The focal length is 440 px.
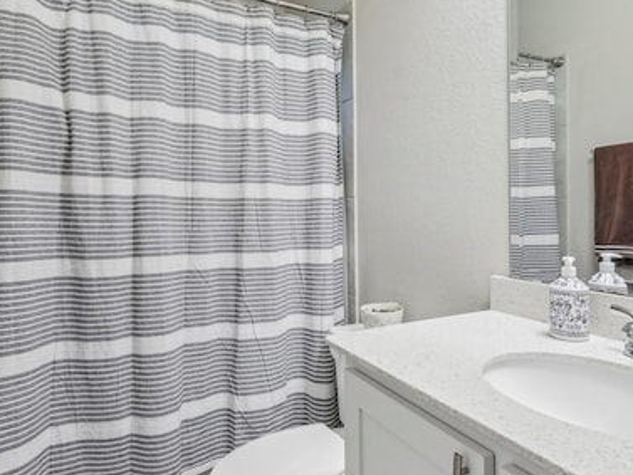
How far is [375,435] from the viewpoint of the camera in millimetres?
896

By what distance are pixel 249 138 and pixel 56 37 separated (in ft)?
2.26

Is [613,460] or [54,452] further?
[54,452]

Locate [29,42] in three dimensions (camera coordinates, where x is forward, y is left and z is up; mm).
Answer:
(1332, 856, 585)

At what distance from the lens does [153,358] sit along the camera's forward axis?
152 cm

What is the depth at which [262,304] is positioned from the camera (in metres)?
1.74

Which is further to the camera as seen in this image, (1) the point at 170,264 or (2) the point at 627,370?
(1) the point at 170,264

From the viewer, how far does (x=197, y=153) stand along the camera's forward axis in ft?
5.33

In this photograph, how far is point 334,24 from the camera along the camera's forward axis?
6.25 feet

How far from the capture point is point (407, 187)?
1.59 metres

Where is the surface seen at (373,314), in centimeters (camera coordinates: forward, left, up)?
(160, -21, -28)

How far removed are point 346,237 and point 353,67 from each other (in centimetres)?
74

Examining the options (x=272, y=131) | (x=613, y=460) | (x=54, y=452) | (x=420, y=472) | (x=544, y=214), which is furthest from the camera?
(x=272, y=131)

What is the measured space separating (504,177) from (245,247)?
95 centimetres

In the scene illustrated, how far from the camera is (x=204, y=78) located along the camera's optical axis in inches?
64.1

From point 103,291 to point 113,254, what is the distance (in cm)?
12

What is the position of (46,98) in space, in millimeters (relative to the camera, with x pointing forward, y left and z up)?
(1374, 830, 432)

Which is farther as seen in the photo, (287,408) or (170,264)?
(287,408)

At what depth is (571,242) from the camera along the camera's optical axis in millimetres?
1100

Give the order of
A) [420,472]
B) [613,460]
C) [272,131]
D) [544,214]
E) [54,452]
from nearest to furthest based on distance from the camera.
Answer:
1. [613,460]
2. [420,472]
3. [544,214]
4. [54,452]
5. [272,131]

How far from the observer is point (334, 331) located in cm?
178

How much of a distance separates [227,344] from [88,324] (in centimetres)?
49

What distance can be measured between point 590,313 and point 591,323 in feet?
0.08
